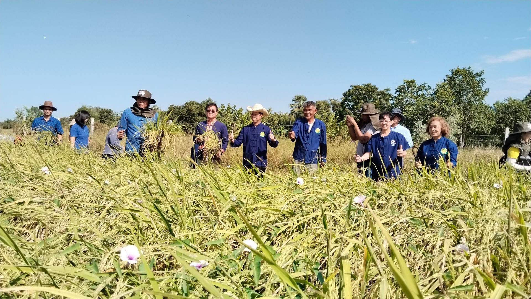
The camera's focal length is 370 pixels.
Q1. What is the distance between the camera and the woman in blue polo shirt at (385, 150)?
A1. Depth: 4.77 m.

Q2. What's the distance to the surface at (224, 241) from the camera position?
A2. It's 2.30 m away.

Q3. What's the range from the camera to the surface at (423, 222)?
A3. Close to 2.31 m.

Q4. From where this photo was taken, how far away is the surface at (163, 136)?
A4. Its depth is about 4.76 m.

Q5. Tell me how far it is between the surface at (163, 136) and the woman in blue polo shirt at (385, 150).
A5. Roughly 2.88 m.

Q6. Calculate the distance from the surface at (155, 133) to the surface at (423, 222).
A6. Around 3.37 m.

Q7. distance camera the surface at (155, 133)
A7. Roughly 4.60 m from the viewpoint.

